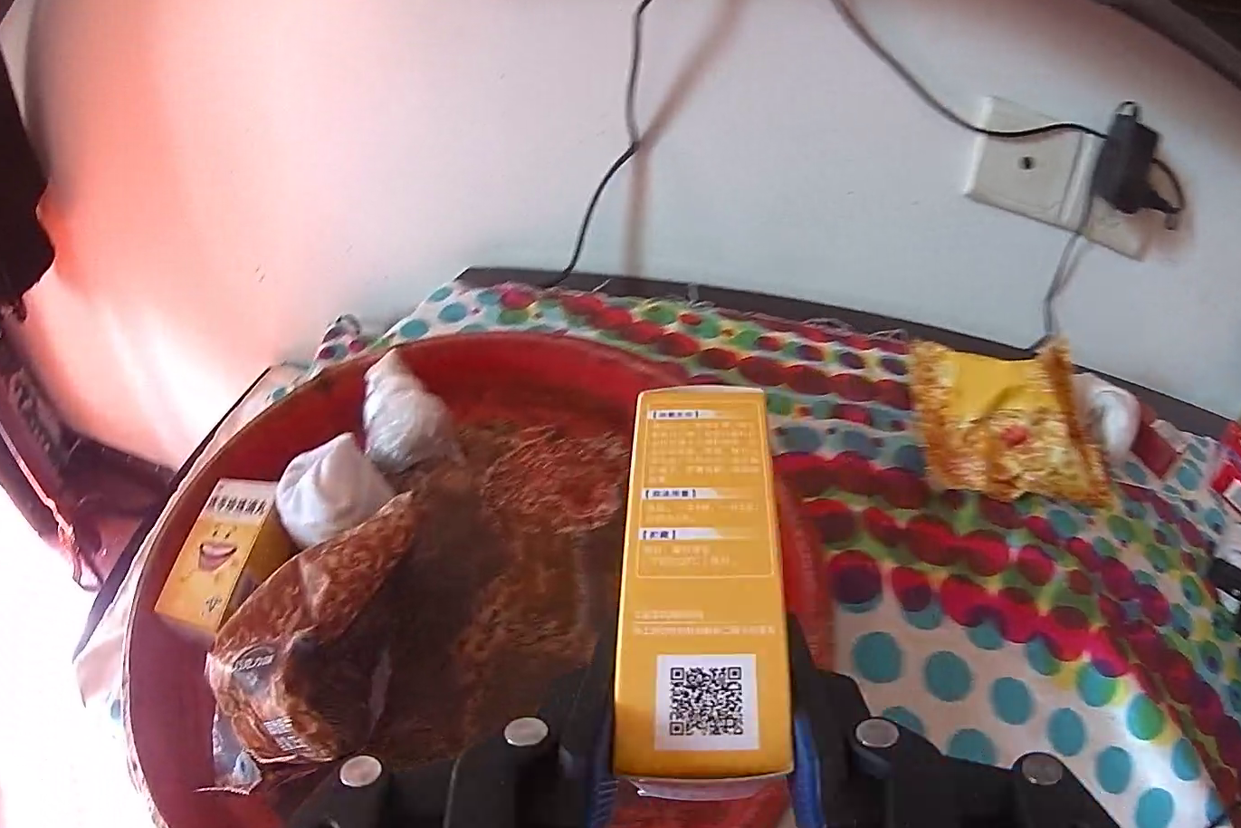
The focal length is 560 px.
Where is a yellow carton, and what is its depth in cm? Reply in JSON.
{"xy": [701, 683], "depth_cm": 9.2}
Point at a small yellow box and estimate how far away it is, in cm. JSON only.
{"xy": [238, 540], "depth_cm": 19.7}
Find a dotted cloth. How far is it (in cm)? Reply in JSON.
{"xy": [1003, 630], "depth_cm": 23.5}
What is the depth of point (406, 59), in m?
0.322
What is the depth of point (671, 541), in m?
0.109
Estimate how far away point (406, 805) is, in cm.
6.2
